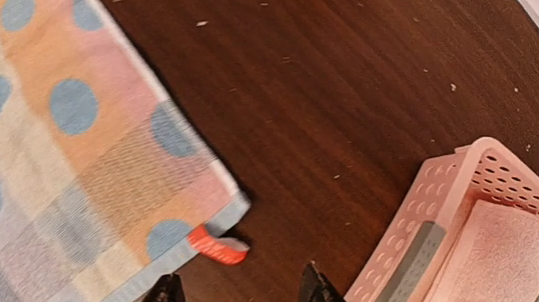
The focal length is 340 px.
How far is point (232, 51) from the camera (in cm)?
26.3
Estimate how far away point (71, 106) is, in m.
0.254
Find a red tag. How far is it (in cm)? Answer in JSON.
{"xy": [216, 245], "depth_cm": 22.4}
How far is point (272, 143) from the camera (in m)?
0.251
